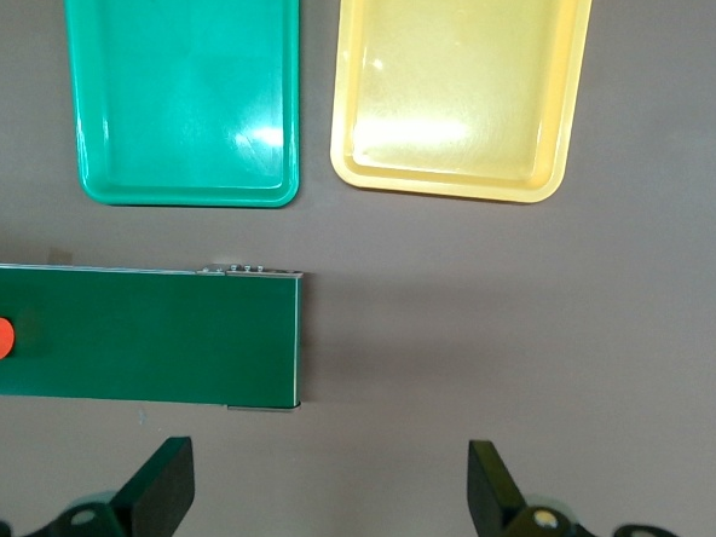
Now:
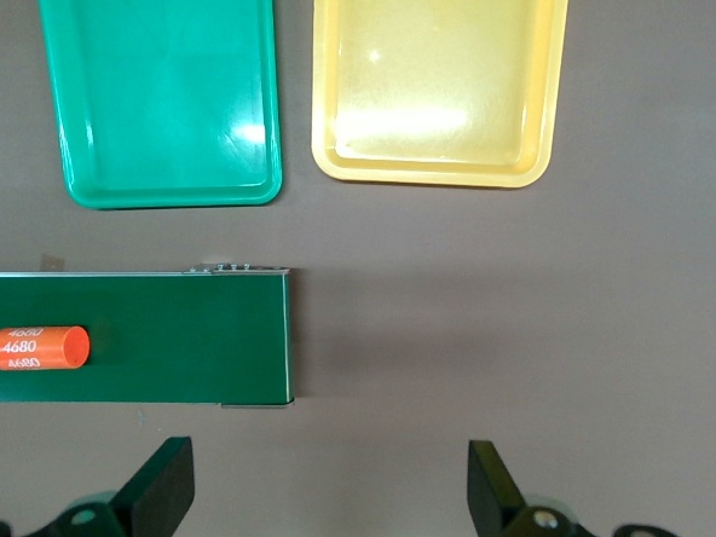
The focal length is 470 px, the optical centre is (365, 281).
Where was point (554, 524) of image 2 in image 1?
on the gripper
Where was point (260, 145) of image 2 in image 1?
[278, 149]
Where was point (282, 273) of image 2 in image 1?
[295, 277]
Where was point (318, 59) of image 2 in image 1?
[341, 67]
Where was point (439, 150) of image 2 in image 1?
[455, 162]
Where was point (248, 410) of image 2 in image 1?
[252, 412]
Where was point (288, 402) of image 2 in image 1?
[294, 406]
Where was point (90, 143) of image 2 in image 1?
[106, 138]
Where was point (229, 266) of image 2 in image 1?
[242, 268]
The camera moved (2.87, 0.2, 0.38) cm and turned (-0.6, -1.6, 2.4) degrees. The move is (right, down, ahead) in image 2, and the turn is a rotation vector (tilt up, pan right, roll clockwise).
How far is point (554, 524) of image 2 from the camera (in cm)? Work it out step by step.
In image 1: it moves with the camera, so can't triangulate
Estimated depth ≈ 10.1 cm
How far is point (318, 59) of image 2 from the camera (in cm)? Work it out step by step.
In image 1: (341, 67)
Lens distortion: small
Without the rotation = (341, 67) rotated by (0.6, 1.6, -2.4) degrees = (345, 62)
Parallax in x = 345 − 318 = 27 px
Pixels from centre = 345 − 365 = -20 px
Depth = (focal length × move right − pixels from centre × move ahead) / parallax = (470 × 2.87 − (-20) × 0.38) / 27 = (1348.9 − (-7.6)) / 27 = 1356.5 / 27 = 50.2 cm
